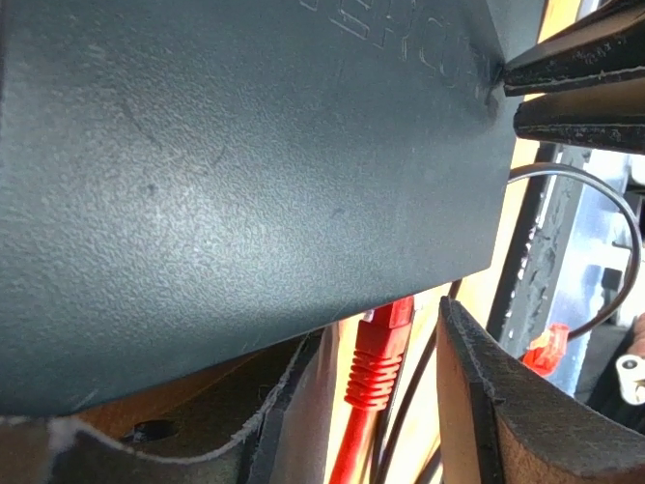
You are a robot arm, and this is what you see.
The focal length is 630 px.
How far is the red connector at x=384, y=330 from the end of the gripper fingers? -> 0.3 cm
